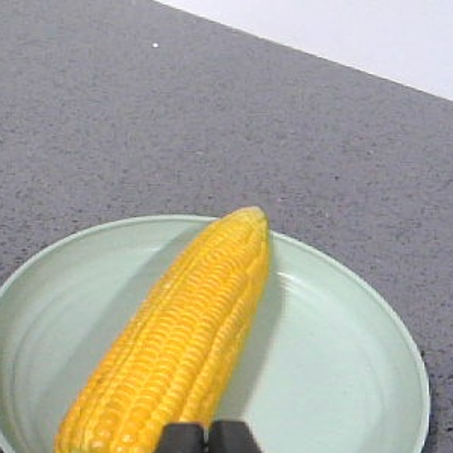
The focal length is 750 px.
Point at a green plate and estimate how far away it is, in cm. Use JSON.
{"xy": [345, 373], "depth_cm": 32.7}
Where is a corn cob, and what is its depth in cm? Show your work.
Position in the image: (172, 335)
Opposite edges: (128, 325), (224, 391)
Size in the image = √((224 - 128)² + (391 - 325)²) = 116 px
Physical size ≈ 4.8 cm
Depth = focal length · physical size / size in the image = 750 · 4.8 / 116 = 31.0 cm
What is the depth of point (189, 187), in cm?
43.4
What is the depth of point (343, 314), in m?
0.35
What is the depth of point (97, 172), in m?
0.43
